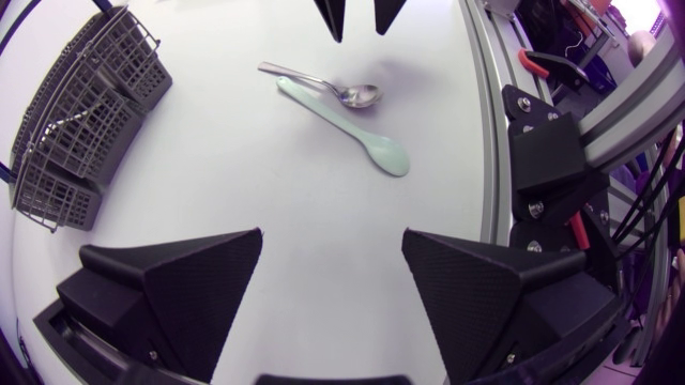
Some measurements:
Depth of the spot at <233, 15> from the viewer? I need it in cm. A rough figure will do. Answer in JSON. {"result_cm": 26}
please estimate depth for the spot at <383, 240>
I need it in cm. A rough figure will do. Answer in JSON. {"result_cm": 16}
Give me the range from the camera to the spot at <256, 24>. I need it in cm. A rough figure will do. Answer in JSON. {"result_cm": 25}
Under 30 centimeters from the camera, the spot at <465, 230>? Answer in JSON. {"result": true}
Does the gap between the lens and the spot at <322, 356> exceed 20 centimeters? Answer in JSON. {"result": false}
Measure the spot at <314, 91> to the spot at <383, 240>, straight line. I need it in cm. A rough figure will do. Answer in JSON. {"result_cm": 14}
